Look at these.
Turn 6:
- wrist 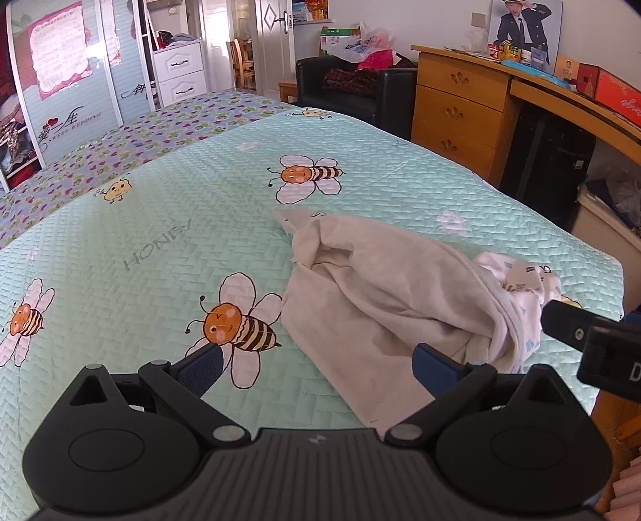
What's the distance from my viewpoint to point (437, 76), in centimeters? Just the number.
97.9

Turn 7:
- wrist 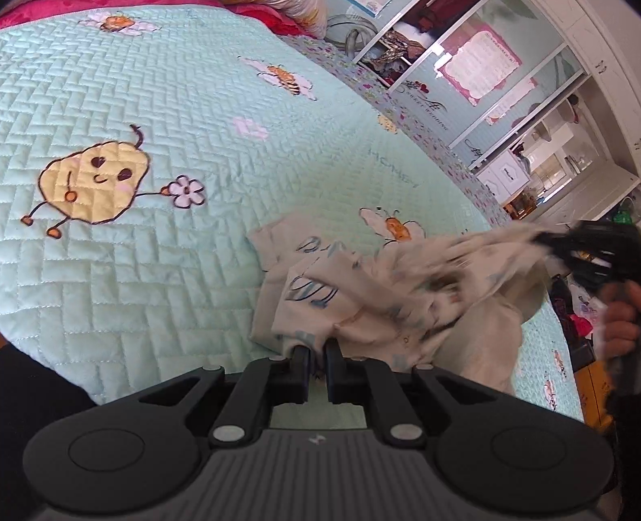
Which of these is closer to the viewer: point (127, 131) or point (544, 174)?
point (127, 131)

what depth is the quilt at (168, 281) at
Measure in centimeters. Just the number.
15.9

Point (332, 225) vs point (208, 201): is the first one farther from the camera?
yes

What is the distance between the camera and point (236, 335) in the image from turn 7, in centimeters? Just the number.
16.9

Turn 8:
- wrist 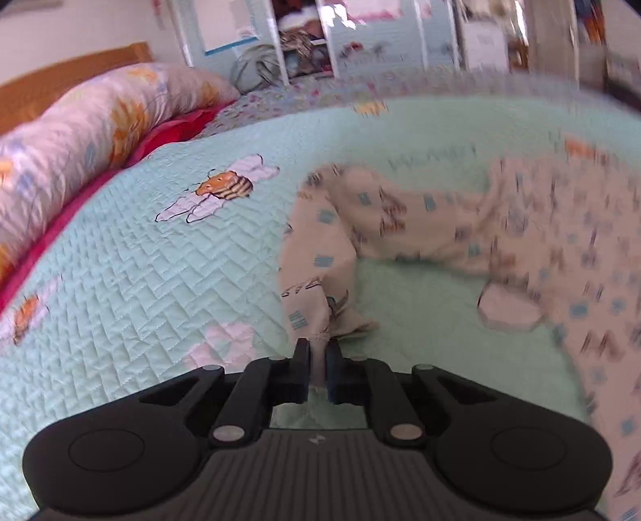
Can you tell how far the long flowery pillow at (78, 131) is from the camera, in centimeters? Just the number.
42.3

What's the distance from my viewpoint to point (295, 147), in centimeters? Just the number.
50.7

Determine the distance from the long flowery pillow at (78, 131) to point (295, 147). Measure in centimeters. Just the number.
45.9

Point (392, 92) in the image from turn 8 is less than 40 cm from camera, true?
no

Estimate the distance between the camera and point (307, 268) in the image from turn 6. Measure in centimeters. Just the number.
30.6

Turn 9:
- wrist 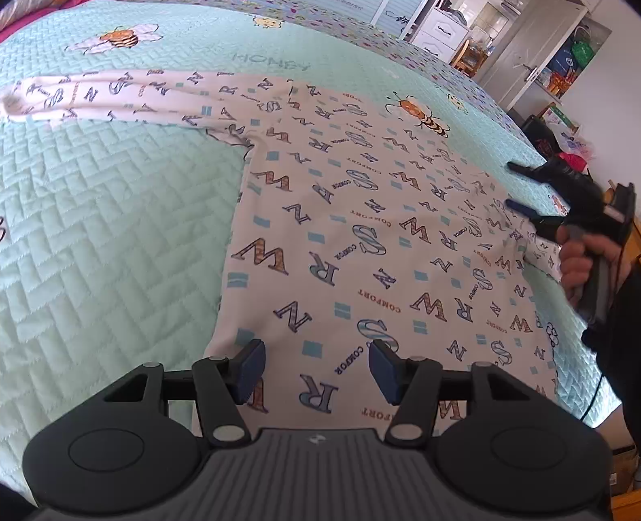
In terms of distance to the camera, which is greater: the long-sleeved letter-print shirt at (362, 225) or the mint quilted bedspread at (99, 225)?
long-sleeved letter-print shirt

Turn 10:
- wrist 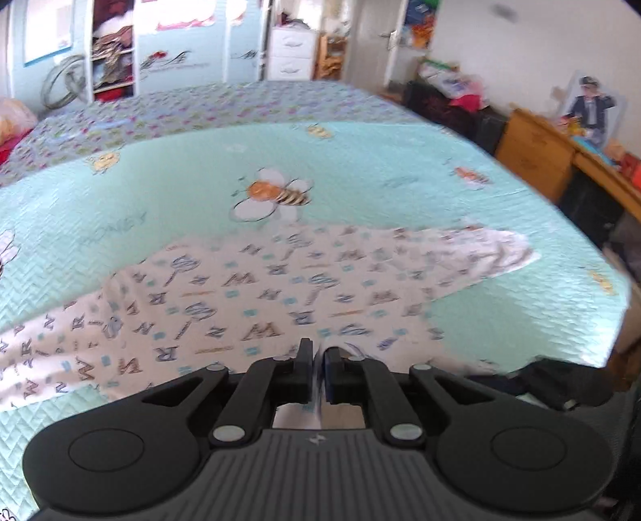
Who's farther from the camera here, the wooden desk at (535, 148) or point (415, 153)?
wooden desk at (535, 148)

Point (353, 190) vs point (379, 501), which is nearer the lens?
point (379, 501)

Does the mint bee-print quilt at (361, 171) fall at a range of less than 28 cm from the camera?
no

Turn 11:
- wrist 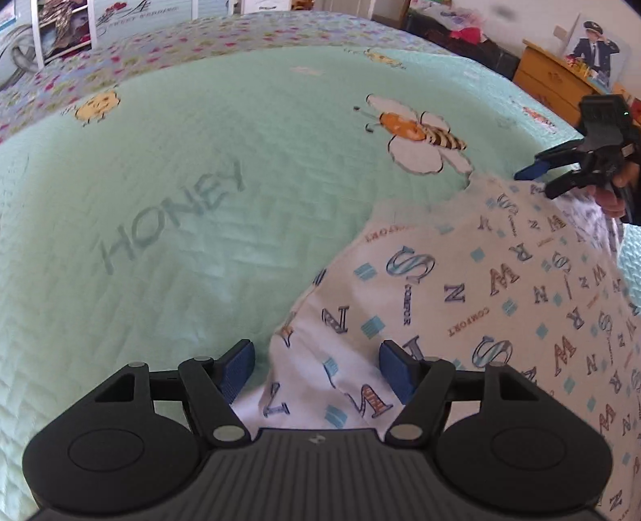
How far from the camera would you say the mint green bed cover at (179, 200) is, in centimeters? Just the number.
20.8

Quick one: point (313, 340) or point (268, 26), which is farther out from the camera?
point (268, 26)

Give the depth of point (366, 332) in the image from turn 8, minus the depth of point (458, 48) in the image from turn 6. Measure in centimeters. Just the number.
-101.6

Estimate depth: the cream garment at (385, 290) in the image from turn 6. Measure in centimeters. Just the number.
24.9

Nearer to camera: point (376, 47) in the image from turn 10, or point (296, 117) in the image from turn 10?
point (296, 117) in the image from turn 10

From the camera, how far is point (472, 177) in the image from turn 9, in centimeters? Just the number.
42.6

